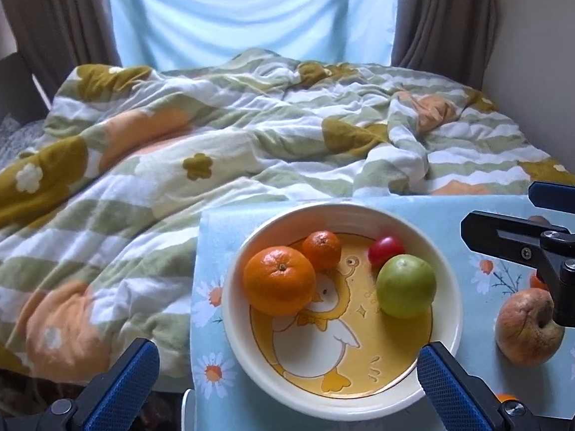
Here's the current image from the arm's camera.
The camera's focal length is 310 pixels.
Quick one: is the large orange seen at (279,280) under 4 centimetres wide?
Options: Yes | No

No

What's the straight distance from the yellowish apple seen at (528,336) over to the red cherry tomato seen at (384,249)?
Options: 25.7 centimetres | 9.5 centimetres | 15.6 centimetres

15.6 centimetres

